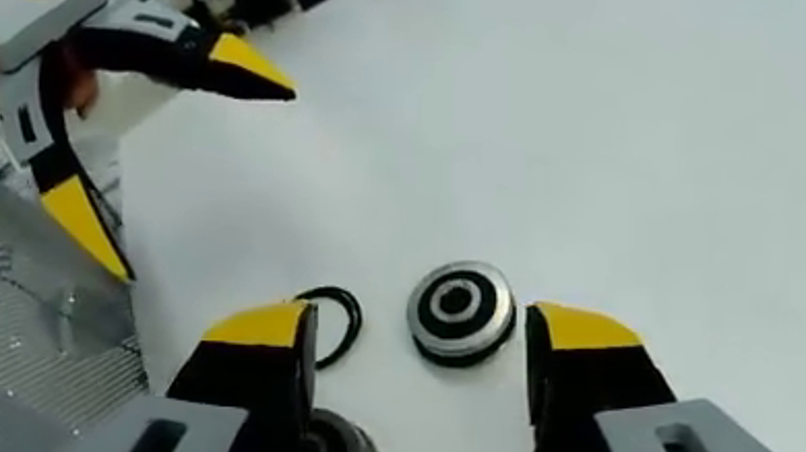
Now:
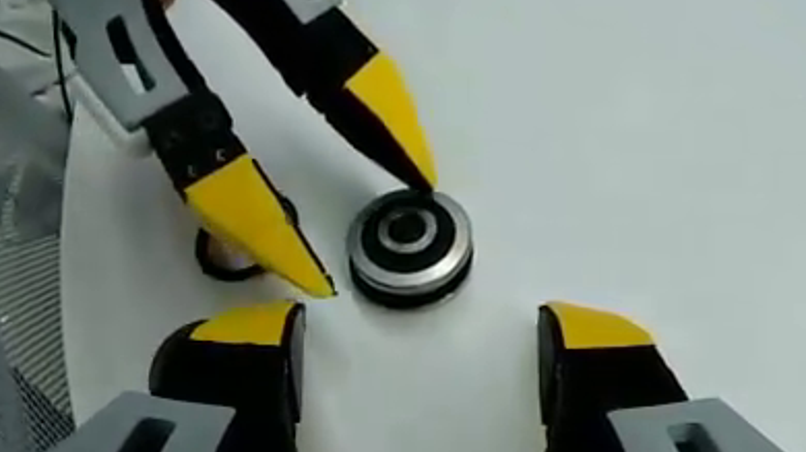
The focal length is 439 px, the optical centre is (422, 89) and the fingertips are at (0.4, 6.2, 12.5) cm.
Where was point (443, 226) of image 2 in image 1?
[485, 291]
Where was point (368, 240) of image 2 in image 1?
[424, 314]
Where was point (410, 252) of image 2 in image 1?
[461, 321]
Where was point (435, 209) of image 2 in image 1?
[475, 279]
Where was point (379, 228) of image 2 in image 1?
[431, 302]
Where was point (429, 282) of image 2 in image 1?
[482, 342]
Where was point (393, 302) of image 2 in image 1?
[452, 362]
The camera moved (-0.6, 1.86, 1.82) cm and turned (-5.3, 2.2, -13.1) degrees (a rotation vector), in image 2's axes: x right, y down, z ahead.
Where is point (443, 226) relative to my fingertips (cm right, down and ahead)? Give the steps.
In image 1: (485, 291)
Lens distortion: too large to triangulate
Depth by eye ~ 14.0 cm
Right of the camera = (x - centre x) * depth / focal length = (443 - 422) * 14.0 / 439 = 0.7 cm
Down from the camera = (y - centre y) * depth / focal length = (226 - 89) * 14.0 / 439 = 4.4 cm
Offset = (right, down, depth) - fingertips = (0.7, 4.4, 14.0) - (0.4, 6.2, 12.5) = (0.3, -1.8, 1.5) cm
Would the fingertips close on that exact spot? maybe
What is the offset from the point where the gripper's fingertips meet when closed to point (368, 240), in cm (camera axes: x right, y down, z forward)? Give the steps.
In image 1: (424, 314)
Lens distortion: too large to triangulate
Depth by eye ~ 14.0 cm
Right of the camera ~ -1.8 cm
Down from the camera ~ 5.1 cm
Offset = (right, down, depth) - fingertips = (-1.8, 5.1, 14.0) - (0.4, 6.2, 12.5) = (-2.2, -1.1, 1.5) cm
Would the fingertips close on that exact spot? maybe
